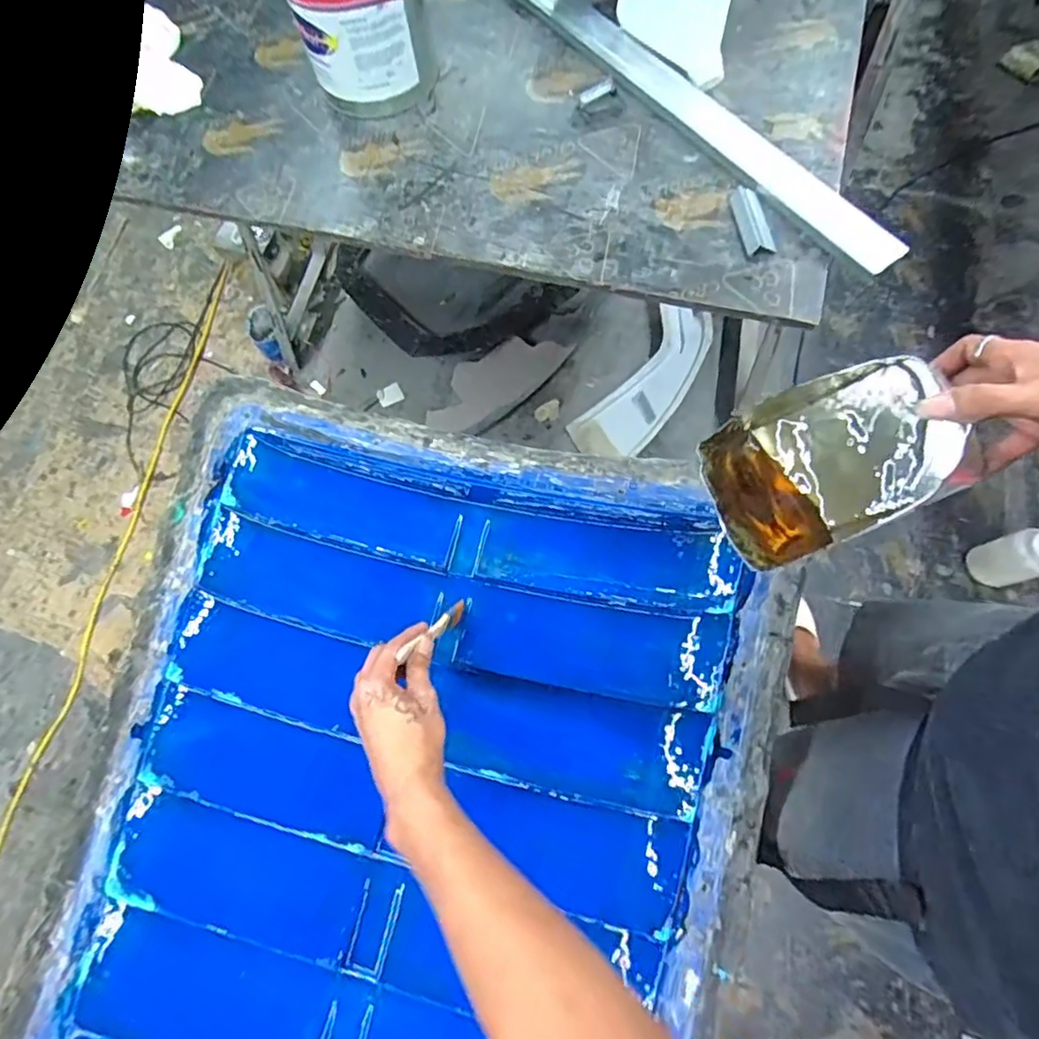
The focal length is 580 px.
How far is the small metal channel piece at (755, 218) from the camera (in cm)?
65.0
